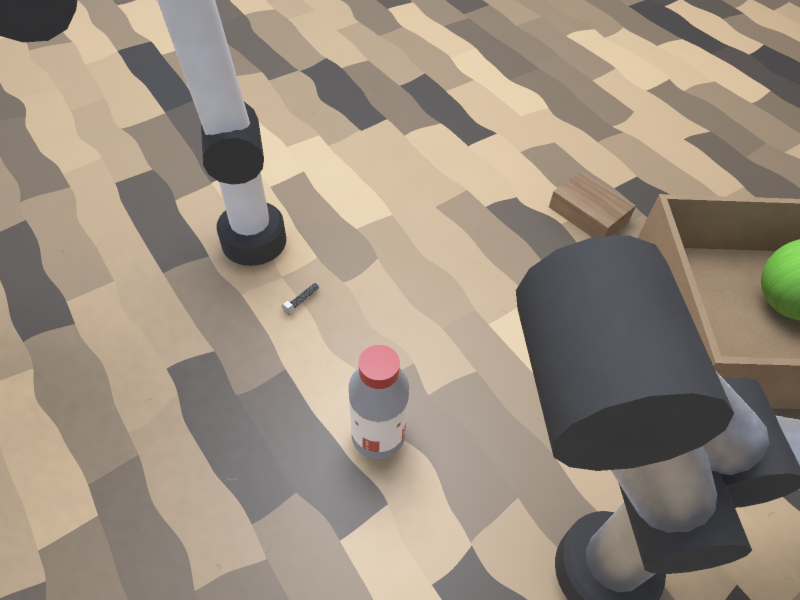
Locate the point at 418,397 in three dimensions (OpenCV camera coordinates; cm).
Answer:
(1.7, 8.9, 57.5)

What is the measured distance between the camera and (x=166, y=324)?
24.19 inches

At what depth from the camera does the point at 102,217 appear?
69.7 centimetres

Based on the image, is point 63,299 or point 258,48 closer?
point 63,299

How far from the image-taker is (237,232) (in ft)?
2.104

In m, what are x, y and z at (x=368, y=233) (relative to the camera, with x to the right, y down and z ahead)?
(-0.035, -0.073, 0.696)

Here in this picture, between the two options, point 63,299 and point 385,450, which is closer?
point 385,450

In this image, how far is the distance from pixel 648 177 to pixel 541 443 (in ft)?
1.286

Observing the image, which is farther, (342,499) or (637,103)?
(637,103)

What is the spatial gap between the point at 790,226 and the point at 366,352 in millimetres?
496

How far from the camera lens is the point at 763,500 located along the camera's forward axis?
388mm

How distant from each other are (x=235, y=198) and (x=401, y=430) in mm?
272

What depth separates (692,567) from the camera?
1.187 ft

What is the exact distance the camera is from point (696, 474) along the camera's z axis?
0.278 metres

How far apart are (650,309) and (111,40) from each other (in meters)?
0.942

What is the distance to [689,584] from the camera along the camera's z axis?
48.6 centimetres

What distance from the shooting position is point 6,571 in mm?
475

